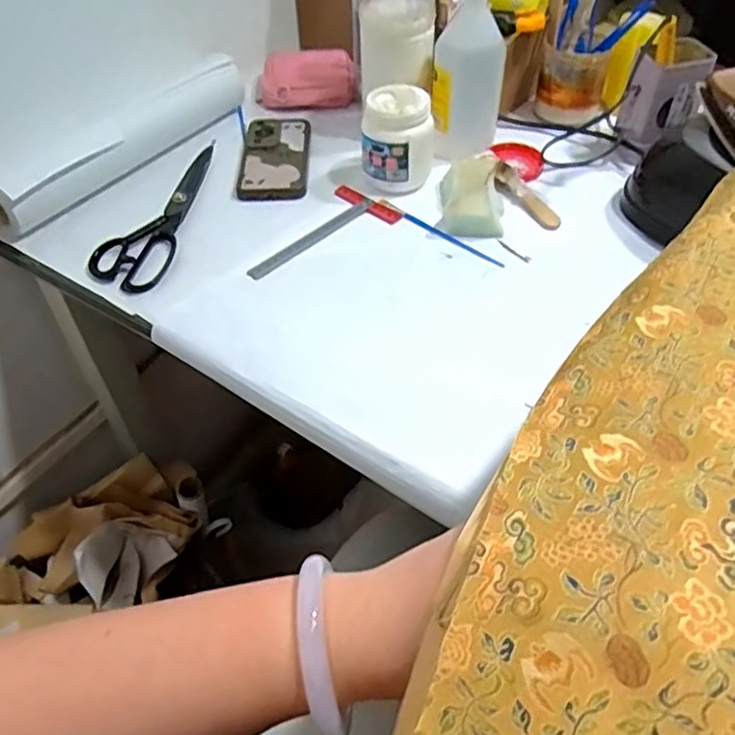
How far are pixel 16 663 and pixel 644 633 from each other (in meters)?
0.277

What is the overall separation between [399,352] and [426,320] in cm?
4.1

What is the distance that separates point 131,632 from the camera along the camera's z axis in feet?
1.035

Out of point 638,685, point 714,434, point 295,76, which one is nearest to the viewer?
point 638,685

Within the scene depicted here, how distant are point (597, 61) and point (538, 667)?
29.18 inches

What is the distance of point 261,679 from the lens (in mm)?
290

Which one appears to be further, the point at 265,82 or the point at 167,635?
the point at 265,82

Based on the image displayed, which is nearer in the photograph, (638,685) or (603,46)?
(638,685)

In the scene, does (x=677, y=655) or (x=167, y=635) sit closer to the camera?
(x=677, y=655)

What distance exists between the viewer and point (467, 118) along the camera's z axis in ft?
2.410

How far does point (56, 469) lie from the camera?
920 millimetres

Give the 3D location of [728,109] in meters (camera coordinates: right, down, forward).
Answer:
(0.325, -0.232, 0.582)

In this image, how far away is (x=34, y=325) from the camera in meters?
0.811

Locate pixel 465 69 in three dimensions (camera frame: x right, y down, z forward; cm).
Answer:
(10.6, -32.3, 69.9)

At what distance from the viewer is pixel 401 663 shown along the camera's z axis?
0.910 feet

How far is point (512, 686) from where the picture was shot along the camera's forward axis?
0.758 feet

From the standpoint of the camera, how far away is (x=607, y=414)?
0.990ft

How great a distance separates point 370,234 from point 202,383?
18.76 inches

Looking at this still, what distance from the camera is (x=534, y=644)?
23.7 cm

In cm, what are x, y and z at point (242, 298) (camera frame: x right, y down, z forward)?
(-12.0, -6.6, 61.7)

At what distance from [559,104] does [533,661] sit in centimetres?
73.1

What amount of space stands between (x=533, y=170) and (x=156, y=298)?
1.445ft

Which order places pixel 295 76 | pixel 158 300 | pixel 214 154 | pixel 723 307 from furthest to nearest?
1. pixel 295 76
2. pixel 214 154
3. pixel 158 300
4. pixel 723 307
